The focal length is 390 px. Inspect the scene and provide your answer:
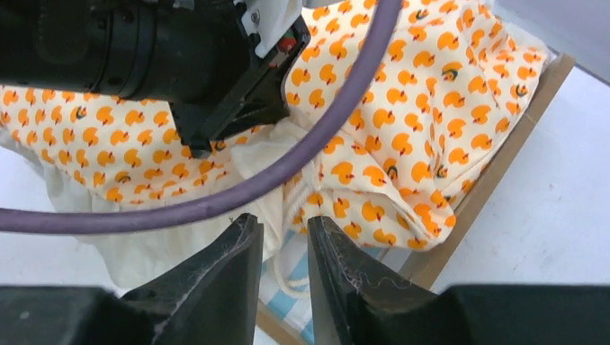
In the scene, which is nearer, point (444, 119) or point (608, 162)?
point (444, 119)

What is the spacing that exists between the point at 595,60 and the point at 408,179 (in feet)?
1.411

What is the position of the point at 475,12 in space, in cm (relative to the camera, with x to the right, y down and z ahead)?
(14.3, -13.5, 33.0)

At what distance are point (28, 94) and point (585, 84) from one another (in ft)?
2.148

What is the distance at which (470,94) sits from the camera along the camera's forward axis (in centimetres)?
32.0

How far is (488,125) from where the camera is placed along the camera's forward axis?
0.322 metres

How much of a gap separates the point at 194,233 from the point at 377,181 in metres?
0.158

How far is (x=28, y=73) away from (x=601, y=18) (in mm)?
609

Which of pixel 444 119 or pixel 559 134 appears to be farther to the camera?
pixel 559 134

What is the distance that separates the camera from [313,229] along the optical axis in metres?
0.124

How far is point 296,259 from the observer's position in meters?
0.373

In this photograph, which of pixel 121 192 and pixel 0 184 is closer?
pixel 121 192

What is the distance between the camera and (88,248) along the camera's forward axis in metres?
0.464

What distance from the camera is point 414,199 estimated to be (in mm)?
295

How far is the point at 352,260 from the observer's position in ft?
0.312

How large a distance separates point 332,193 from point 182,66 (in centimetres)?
15.4

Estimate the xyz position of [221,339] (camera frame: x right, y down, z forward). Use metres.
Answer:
(-0.016, 0.031, 0.072)

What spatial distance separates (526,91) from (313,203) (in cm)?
20.8

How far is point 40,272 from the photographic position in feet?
1.498

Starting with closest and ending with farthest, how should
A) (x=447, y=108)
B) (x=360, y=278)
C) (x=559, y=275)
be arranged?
1. (x=360, y=278)
2. (x=447, y=108)
3. (x=559, y=275)

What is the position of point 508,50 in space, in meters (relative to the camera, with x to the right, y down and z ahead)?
(0.182, -0.109, 0.354)

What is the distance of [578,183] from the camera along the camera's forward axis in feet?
1.583

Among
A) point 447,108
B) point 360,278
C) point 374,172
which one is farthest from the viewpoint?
point 447,108
